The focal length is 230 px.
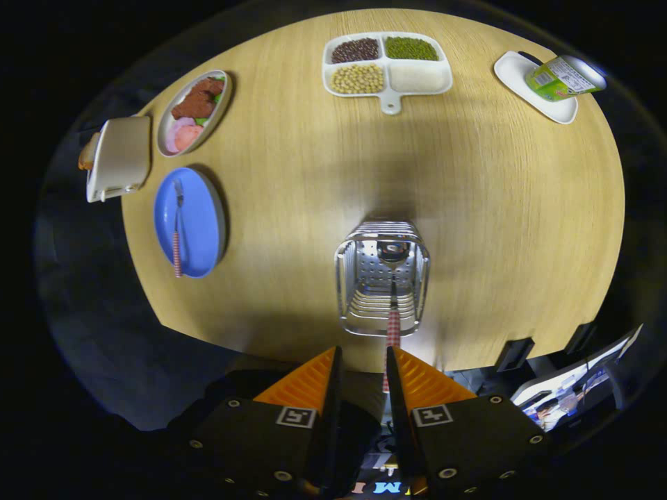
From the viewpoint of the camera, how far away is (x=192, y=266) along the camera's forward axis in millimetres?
379

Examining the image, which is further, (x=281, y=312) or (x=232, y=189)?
(x=281, y=312)

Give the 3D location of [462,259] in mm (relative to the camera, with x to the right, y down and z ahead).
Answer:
(154, 12, 243)

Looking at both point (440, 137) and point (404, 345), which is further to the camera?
point (404, 345)

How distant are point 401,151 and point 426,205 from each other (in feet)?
0.254

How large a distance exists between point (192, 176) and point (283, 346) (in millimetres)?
384

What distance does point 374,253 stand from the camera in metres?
0.252

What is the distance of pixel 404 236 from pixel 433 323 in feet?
0.614

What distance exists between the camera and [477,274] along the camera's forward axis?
0.242 metres

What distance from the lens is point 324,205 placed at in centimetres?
27.2

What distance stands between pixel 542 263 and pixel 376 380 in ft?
1.206

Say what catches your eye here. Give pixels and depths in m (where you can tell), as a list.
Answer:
- spoon (393, 326)
- blue plate (188, 222): 0.347 m
- wire cutlery holder (382, 277)

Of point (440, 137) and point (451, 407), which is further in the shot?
point (440, 137)

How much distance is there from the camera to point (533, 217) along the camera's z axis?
195 millimetres

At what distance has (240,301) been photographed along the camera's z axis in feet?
1.251

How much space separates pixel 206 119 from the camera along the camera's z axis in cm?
27.4

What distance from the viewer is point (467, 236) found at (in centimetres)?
23.2

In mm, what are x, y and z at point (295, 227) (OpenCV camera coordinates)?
(-50, -34, 294)
